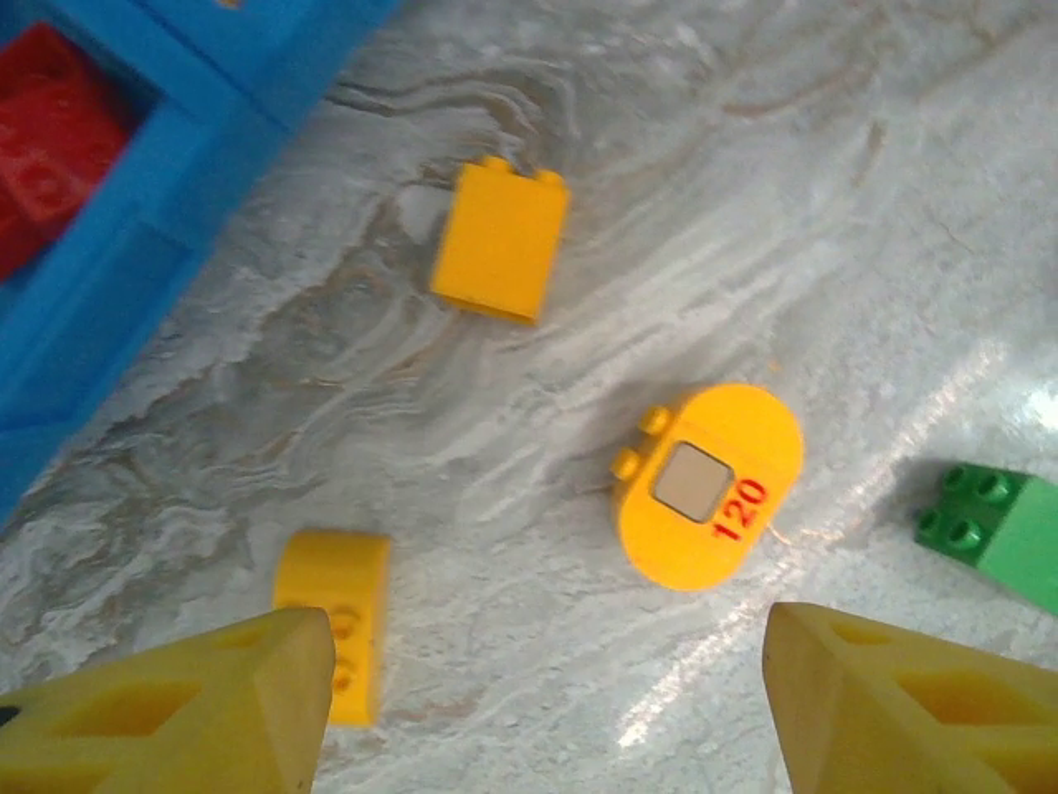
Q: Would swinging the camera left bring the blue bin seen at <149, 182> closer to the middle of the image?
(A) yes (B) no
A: (A) yes
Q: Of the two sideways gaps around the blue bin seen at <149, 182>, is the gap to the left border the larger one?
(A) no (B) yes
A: (A) no
